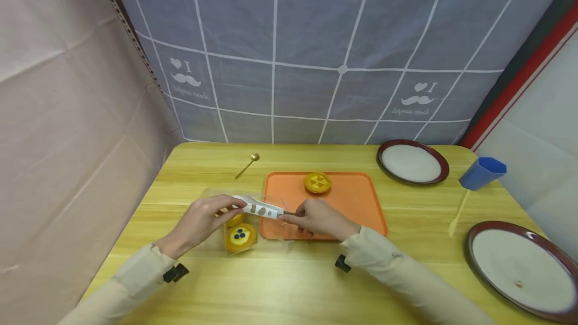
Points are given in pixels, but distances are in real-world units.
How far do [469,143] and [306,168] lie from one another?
579 millimetres

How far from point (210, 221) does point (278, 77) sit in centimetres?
38.0

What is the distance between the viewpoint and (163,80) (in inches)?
23.74

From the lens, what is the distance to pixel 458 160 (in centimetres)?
64.2

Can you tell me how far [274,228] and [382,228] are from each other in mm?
252

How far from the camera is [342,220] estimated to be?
1.208 feet

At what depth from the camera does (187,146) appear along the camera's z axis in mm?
720

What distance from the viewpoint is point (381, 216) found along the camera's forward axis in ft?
1.692

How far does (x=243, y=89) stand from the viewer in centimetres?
54.2

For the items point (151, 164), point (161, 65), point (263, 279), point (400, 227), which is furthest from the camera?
point (151, 164)

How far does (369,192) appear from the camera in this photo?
567mm

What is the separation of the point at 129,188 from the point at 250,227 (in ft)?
1.077

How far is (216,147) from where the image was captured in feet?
2.323

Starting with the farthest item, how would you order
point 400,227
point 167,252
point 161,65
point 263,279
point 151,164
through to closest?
point 151,164 > point 161,65 > point 400,227 > point 263,279 > point 167,252

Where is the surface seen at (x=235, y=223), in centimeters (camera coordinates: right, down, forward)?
(-12.3, 15.2, 47.1)

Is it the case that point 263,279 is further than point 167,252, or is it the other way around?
point 263,279

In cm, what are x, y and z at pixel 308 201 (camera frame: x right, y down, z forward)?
(3.6, 8.6, 40.8)

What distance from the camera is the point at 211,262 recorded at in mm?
448

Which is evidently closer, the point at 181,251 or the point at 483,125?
the point at 181,251

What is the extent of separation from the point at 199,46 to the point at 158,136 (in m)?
0.398

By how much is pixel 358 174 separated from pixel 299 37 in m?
0.410

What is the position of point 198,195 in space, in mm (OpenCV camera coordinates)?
(-248, 101, 574)

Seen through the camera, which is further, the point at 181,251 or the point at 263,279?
the point at 263,279
